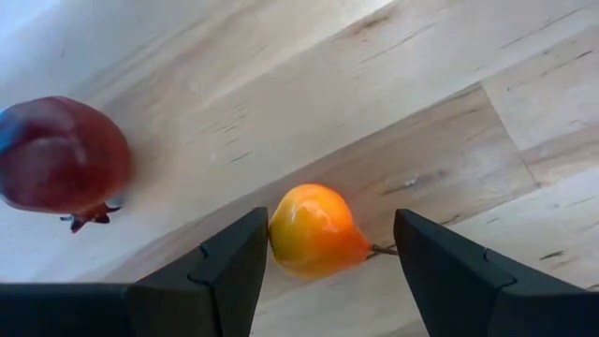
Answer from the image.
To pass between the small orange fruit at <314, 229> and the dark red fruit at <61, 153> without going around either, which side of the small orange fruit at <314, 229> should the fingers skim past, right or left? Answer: left
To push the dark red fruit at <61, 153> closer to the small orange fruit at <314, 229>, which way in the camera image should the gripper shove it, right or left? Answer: right
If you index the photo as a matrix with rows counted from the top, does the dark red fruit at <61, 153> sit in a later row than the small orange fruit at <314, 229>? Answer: no
